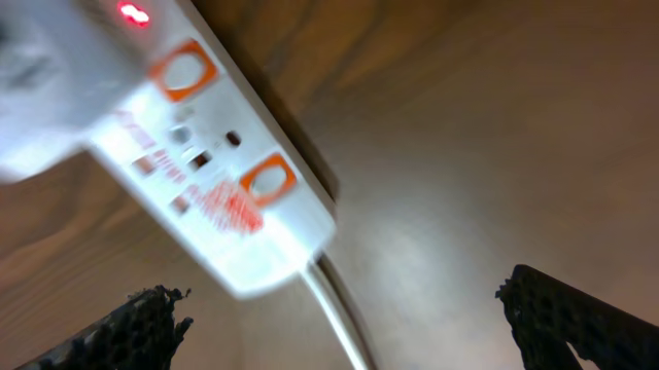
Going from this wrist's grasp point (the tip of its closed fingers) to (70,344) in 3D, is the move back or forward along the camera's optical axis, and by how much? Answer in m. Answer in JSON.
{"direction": "back", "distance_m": 0.031}

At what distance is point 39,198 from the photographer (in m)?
0.178

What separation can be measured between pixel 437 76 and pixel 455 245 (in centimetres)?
9.1

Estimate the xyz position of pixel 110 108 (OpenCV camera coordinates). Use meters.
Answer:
(-0.070, -0.024, 0.107)

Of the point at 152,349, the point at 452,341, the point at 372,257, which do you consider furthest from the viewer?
the point at 452,341

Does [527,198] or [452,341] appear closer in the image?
[527,198]

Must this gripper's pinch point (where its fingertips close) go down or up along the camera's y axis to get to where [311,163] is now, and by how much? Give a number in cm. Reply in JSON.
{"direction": "up", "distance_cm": 4.4}

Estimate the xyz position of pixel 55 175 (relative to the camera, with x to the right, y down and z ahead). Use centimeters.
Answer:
(-14.0, -0.4, 17.1)

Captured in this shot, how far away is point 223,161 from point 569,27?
151 mm

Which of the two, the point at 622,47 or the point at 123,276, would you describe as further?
the point at 123,276

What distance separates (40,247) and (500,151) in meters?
0.257

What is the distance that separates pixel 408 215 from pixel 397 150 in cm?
3.7

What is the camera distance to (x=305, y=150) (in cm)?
16.1

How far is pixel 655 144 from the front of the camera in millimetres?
152

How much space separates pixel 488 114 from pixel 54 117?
0.164 m

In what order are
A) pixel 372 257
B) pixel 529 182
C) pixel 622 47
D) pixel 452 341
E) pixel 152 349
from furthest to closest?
pixel 452 341 > pixel 372 257 > pixel 529 182 > pixel 622 47 > pixel 152 349

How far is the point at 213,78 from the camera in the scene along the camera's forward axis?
13.0cm

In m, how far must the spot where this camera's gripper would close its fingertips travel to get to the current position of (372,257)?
0.096

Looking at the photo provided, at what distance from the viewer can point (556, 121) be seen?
0.149 m

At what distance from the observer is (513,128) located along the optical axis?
152 millimetres

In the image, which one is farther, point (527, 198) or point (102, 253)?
point (102, 253)

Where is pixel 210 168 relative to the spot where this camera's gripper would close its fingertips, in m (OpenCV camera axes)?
(-0.049, -0.041, 0.046)

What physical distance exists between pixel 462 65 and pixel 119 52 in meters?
0.128

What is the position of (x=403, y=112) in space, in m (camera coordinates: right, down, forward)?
(0.035, -0.032, 0.151)

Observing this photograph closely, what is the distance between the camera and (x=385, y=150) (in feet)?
0.522

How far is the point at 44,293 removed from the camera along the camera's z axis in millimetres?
209

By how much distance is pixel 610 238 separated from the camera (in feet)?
0.573
